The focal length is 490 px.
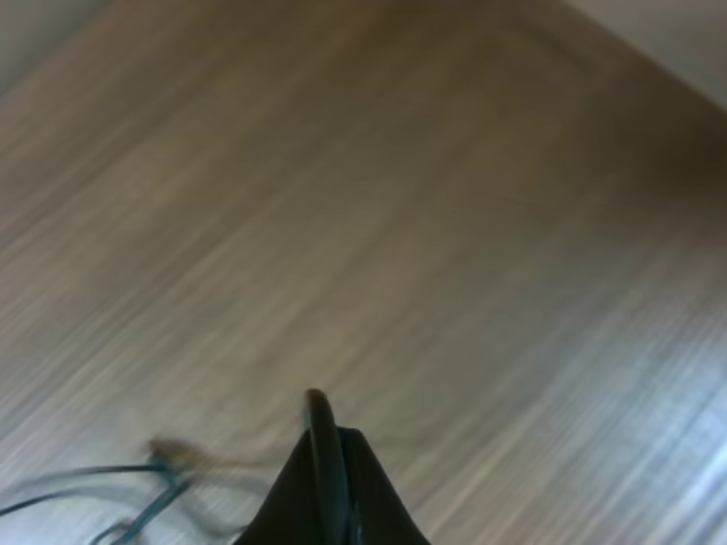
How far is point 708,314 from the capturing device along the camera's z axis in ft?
1.233

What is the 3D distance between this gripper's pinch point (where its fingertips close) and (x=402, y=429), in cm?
27.7

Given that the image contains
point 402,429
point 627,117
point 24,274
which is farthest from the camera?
point 627,117

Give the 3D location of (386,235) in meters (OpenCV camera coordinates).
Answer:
(0.018, -0.029, 0.390)

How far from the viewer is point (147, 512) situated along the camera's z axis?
34.5 centimetres

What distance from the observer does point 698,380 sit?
0.365m

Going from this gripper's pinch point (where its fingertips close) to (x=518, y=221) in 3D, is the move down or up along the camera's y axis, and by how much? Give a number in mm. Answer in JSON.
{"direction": "up", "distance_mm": 74}

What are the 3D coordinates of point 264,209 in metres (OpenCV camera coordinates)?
(-0.081, -0.051, 0.396)

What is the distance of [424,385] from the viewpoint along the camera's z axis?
365 millimetres

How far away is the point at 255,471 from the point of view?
351mm

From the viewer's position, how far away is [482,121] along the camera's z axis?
0.412 meters

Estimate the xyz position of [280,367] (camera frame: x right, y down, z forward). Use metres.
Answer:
(-0.063, 0.071, 0.368)

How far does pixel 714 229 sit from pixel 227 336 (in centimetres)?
38.2

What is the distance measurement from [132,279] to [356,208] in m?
0.189

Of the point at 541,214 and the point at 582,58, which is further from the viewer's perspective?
the point at 582,58

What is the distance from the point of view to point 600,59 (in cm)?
42.3

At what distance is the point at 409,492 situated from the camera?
0.348m

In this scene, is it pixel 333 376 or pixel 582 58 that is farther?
pixel 582 58

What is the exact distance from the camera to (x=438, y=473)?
1.152 ft

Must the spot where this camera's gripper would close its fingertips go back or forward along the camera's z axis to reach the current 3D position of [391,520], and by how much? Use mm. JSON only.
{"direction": "back", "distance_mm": 34}

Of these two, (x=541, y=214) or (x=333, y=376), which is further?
(x=541, y=214)

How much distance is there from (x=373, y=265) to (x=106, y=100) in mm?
279

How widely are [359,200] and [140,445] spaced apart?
25.2 cm

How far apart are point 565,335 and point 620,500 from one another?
11.7 cm

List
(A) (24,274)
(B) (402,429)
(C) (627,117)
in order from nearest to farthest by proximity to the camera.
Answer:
(B) (402,429) → (A) (24,274) → (C) (627,117)

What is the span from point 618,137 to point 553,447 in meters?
0.250

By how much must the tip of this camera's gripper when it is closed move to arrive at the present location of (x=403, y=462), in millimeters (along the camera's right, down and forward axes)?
(34, 101, 258)
